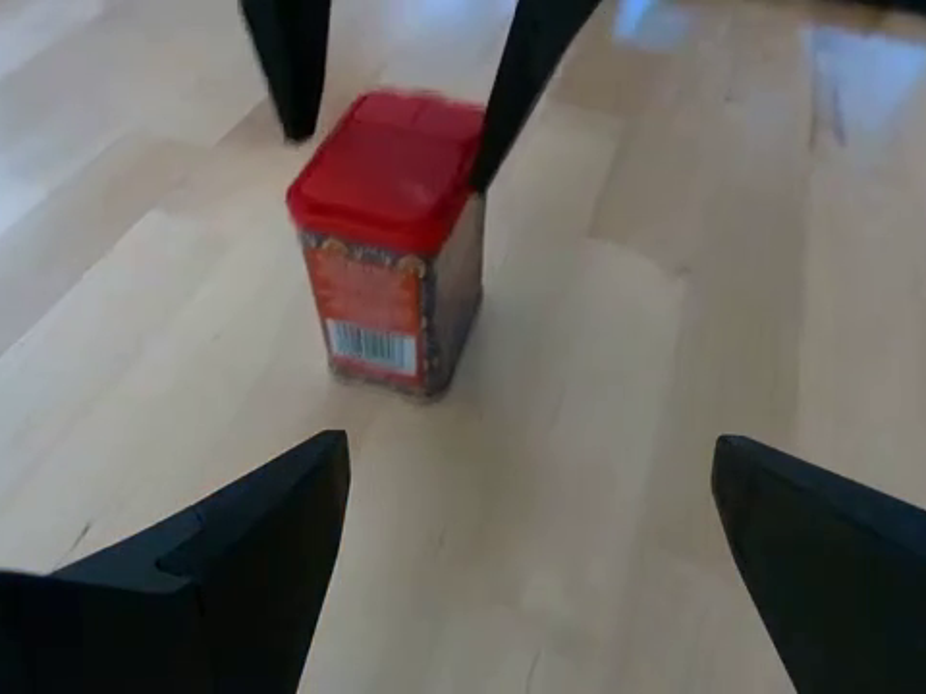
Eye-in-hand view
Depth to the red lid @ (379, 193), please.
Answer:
0.167 metres
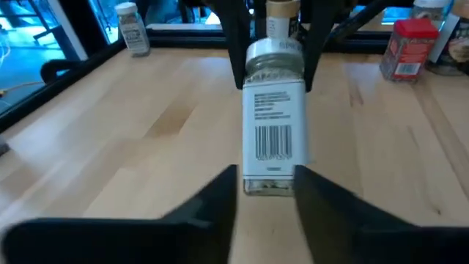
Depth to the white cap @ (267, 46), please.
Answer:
0.162 metres
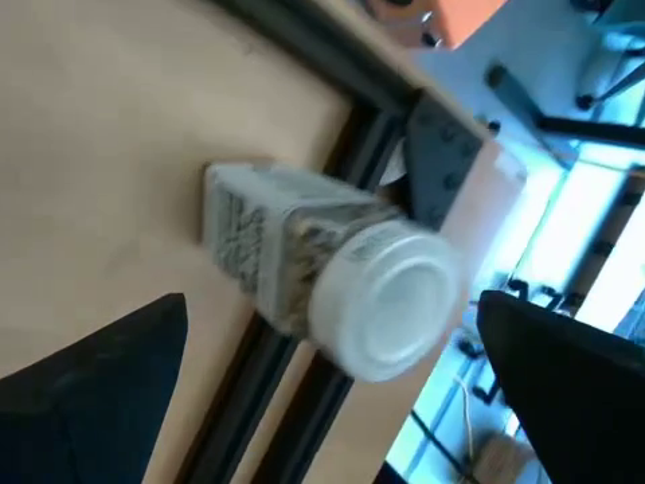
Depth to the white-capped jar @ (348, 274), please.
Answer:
0.117 metres
